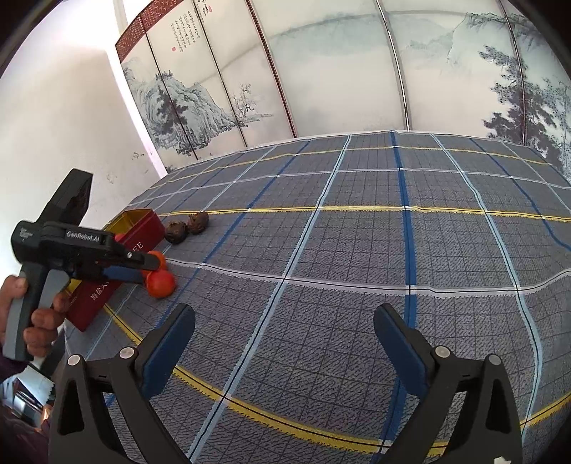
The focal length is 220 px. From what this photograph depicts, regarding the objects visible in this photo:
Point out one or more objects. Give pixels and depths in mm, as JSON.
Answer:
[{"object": "painted folding screen", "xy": [321, 71], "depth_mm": 653}, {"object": "box", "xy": [143, 232], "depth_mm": 293}, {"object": "checked grey-blue tablecloth", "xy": [357, 250], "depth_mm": 188}]

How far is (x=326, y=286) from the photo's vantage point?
168 millimetres

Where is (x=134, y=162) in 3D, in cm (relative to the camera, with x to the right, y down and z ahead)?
(-134.0, -71.9, 153.3)

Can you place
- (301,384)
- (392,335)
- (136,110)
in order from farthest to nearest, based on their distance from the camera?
(136,110)
(301,384)
(392,335)

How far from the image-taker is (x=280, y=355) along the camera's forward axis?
13.3cm

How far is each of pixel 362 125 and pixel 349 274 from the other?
2.629 ft

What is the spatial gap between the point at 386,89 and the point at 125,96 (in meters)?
2.044

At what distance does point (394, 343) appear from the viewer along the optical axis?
0.077 m

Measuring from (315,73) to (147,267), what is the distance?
0.877m

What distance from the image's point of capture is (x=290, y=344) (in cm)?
13.8

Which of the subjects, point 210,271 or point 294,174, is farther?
point 294,174

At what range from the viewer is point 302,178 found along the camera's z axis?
338 mm

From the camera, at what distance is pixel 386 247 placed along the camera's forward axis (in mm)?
178

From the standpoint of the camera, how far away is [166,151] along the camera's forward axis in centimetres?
157.1

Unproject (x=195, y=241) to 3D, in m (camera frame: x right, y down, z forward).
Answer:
(-0.121, -0.001, 0.282)

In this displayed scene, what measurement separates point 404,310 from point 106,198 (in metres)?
2.046

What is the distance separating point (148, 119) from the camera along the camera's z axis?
137.4cm

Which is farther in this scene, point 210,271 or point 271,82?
point 271,82
